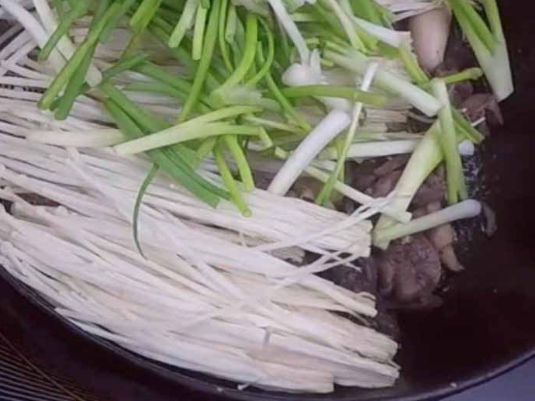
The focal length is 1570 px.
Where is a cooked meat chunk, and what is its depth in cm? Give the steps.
Position in the image: (409, 270)
Endpoints: (384, 295), (433, 246)
Size in the image = √((433 - 384)² + (295 - 246)²) = 69 px
Physical size ≈ 2.6 cm
Distance from the camera = focal length × physical size / size in the image = 1570 × 2.6 / 69 = 59.2 cm
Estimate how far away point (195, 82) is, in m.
0.569
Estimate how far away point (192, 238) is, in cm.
57.7
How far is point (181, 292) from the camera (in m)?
0.573
